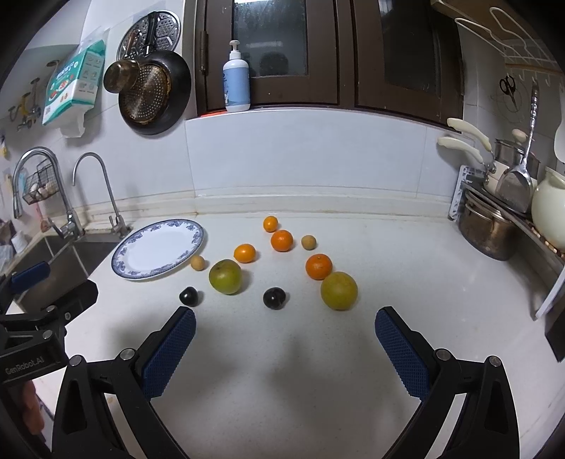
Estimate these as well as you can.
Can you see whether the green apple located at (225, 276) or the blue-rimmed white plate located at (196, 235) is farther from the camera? The blue-rimmed white plate.
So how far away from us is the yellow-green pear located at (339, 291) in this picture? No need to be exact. 26 centimetres.
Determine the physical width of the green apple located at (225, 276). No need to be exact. 5 centimetres.
